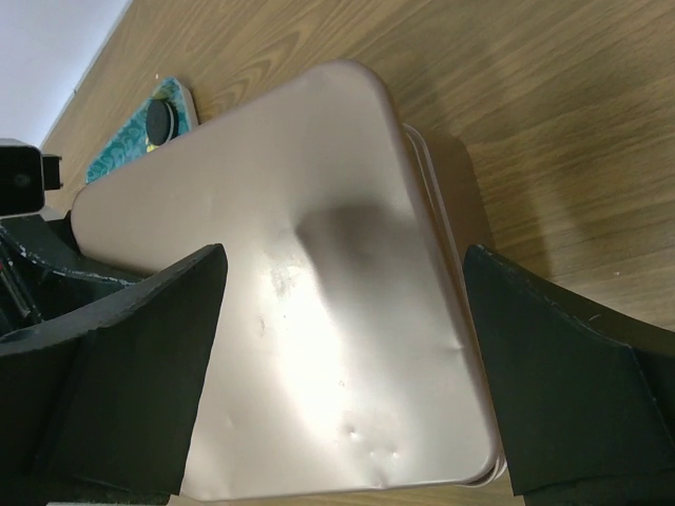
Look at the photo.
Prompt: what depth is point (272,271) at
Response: Approx. 17.9 cm.

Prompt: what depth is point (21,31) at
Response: Approx. 44.3 cm.

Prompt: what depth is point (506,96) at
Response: Approx. 23.7 cm.

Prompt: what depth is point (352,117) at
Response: Approx. 15.1 cm.

